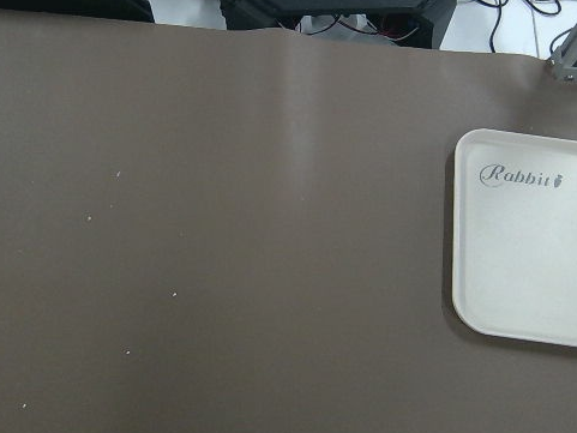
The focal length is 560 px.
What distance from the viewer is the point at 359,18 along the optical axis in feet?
2.506

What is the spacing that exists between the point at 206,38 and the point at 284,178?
203 millimetres

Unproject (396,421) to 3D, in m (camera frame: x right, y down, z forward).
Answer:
(0.093, 0.177, 0.485)

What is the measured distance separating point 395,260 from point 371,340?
0.268 feet

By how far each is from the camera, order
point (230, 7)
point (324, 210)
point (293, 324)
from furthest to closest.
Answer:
point (230, 7), point (324, 210), point (293, 324)

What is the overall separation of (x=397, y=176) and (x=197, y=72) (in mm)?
253

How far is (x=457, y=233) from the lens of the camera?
21.77 inches

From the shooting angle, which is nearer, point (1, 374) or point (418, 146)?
point (1, 374)

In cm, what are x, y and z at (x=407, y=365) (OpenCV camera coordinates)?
(10.7, 13.4, 50.5)

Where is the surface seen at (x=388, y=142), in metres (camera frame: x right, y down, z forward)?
(0.107, -0.080, 0.598)

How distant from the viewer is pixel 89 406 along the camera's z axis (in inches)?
19.04

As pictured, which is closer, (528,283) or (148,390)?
(148,390)

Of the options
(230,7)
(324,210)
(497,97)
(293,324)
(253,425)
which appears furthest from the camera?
(230,7)

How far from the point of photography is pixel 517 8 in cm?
82.5

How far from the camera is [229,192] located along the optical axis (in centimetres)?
56.9

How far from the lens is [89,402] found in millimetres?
485

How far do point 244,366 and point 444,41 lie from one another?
552 millimetres

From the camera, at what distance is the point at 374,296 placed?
1.737 ft

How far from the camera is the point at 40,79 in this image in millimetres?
619

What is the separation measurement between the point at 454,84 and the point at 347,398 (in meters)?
0.366

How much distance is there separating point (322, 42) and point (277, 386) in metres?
0.389

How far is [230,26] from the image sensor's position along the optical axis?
712 millimetres
